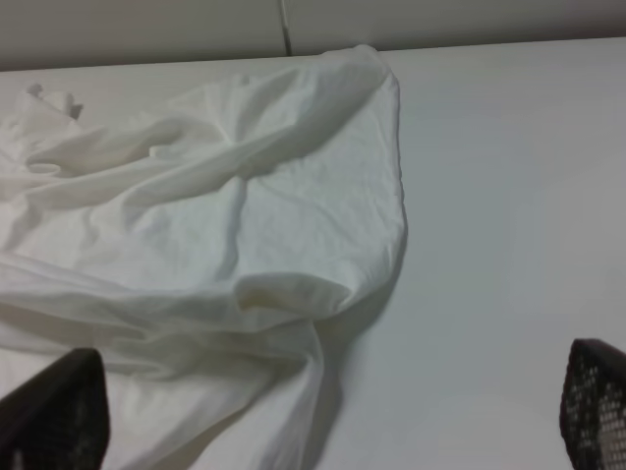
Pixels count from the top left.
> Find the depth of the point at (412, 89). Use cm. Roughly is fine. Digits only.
57
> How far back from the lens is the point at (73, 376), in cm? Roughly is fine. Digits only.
10
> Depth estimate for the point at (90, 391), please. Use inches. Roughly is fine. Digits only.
4
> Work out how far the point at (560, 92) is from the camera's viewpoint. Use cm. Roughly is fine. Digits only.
54
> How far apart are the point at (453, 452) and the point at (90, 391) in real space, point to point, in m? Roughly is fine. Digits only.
0.26
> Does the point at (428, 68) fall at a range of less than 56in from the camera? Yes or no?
yes
